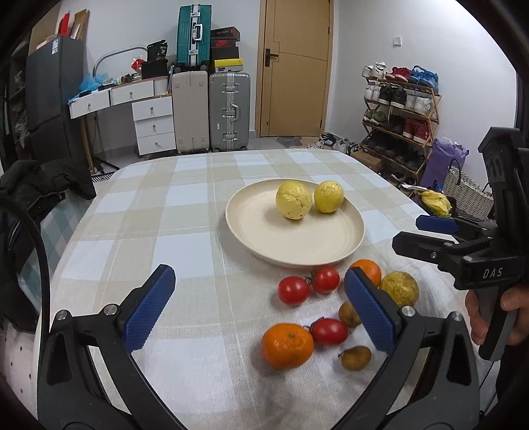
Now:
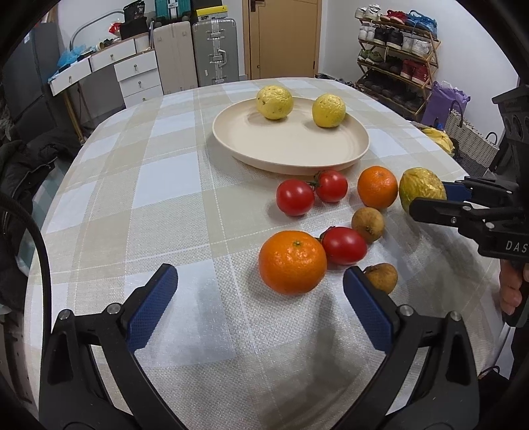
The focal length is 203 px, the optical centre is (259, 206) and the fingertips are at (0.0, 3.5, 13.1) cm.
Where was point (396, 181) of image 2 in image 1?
[380, 277]
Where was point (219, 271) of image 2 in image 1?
[228, 346]
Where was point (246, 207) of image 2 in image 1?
[252, 294]
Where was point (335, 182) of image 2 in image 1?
[328, 278]
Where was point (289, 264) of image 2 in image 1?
[284, 349]
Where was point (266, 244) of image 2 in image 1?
[268, 332]
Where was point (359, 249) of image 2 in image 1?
[341, 335]
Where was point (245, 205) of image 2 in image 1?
[251, 292]
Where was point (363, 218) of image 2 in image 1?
[348, 311]
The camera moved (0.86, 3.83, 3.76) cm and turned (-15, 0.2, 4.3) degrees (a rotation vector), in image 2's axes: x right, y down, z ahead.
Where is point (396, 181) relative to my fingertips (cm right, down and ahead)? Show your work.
In image 1: (380, 277)
Lens distortion: too large to triangulate
Depth by eye ≈ 15.9 cm
Right of the camera ≈ 13.0 cm
Down from the camera ≈ -2.3 cm
Offset = (right, down, depth) − fingertips = (13.0, -2.3, 15.9) − (0.0, 3.5, 13.1) = (13.0, -5.8, 2.8) cm
Would closing now pinch that exact spot? no
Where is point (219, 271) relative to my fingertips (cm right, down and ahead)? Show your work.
In image 1: (228, 346)
Lens distortion: too large to triangulate
Depth by eye ≈ 14.3 cm
Right of the camera ≈ -2.9 cm
Down from the camera ≈ 4.8 cm
Offset = (right, down, depth) − fingertips = (-2.9, 4.8, 14.3) − (0.0, 3.5, 13.1) = (-2.9, 1.3, 1.2) cm
Would closing now pinch that exact spot? maybe
